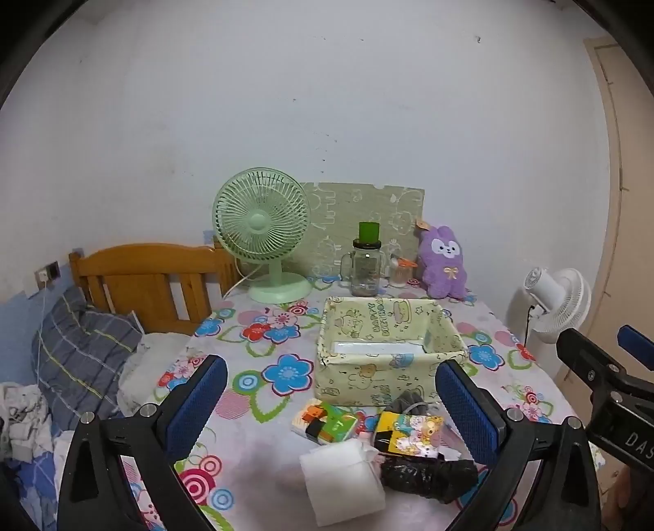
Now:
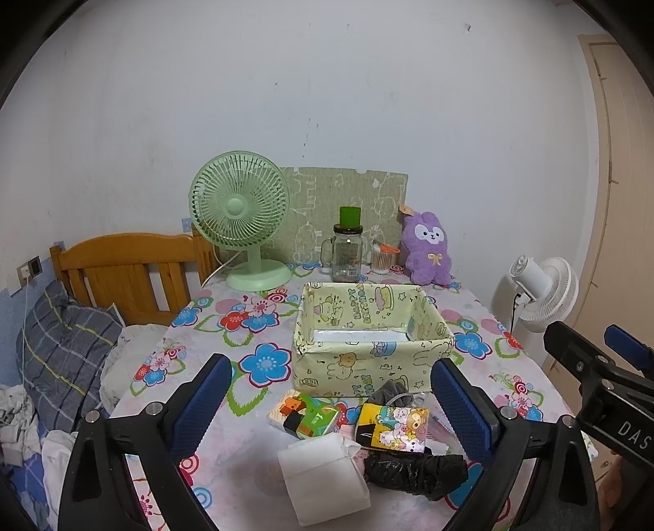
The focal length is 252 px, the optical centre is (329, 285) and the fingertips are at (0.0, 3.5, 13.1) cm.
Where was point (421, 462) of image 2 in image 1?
[435, 466]
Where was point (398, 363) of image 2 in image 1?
[415, 374]
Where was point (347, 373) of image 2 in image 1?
[367, 383]
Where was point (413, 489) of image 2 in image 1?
[427, 492]
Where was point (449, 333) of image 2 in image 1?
[463, 346]
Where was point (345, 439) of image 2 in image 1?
[364, 445]
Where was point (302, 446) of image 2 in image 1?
[322, 451]
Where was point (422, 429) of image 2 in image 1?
[436, 435]
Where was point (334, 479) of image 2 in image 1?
[352, 482]
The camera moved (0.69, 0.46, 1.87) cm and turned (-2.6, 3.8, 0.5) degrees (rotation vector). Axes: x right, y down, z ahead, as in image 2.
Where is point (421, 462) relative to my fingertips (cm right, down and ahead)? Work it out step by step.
Same point in image 1: (435, 466)
Lens distortion: too large to triangulate
Estimated depth ≈ 19.3 cm
Right of the camera ≈ 9.1 cm
Down from the camera ≈ 17.6 cm
Offset = (right, down, depth) - fingertips = (9.1, 17.6, 19.3) - (0.0, 3.5, 13.1) = (9.1, 14.1, 6.2) cm
Would closing now pinch that exact spot? no
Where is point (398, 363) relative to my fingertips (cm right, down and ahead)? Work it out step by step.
Same point in image 1: (415, 374)
Lens distortion: small
With the camera's turn undone = (415, 374) rotated by (2.6, -3.8, -0.5) degrees = (396, 359)
Parallax in y = 359 - 363 = -4 px, too small to triangulate
Estimated depth ≈ 28.3 cm
Right of the camera ≈ 8.2 cm
Down from the camera ≈ 9.3 cm
Offset = (right, down, depth) - fingertips = (8.2, 9.3, 28.3) - (0.0, 3.5, 13.1) = (8.2, 5.8, 15.2) cm
Would closing now pinch that exact spot? no
